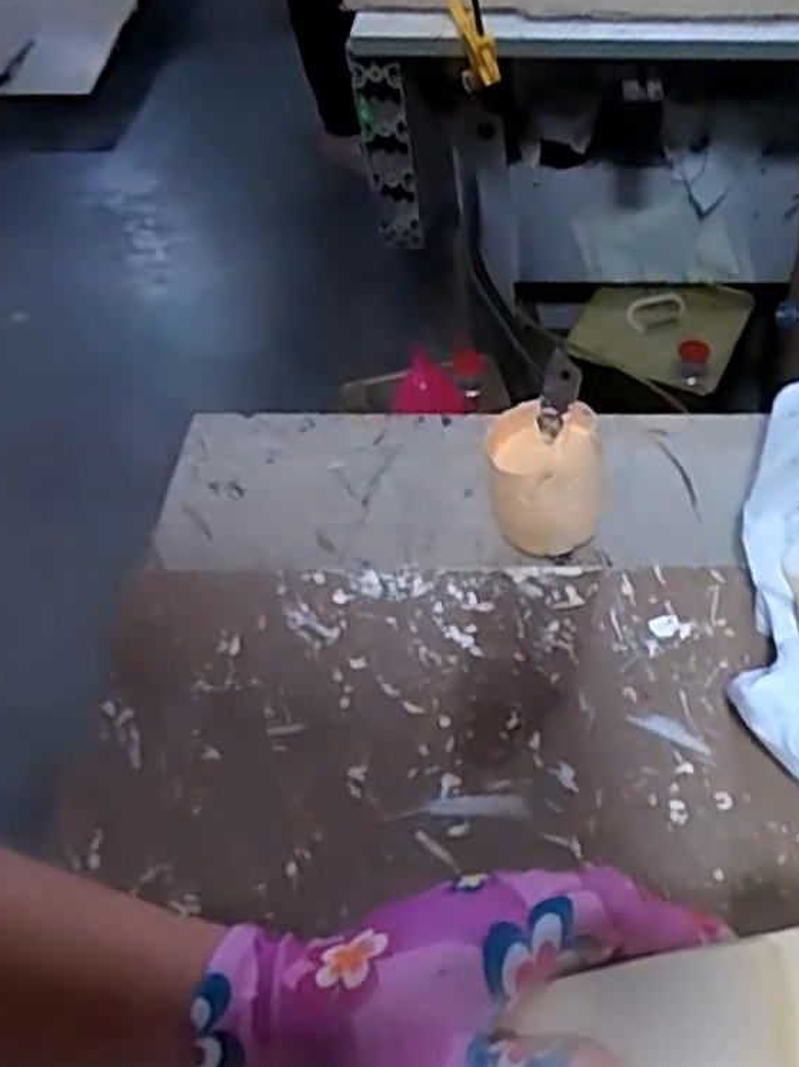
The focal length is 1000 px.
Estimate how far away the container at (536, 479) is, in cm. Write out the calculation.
Endpoints: (535, 402), (536, 557)
Real span ≈ 7.9 cm
Span in the image = sqrt((536 - 535)^2 + (557 - 402)^2) = 155 px
Depth = focal length * real span / span in the image = 1000 * 7.9 / 155 = 51.0 cm
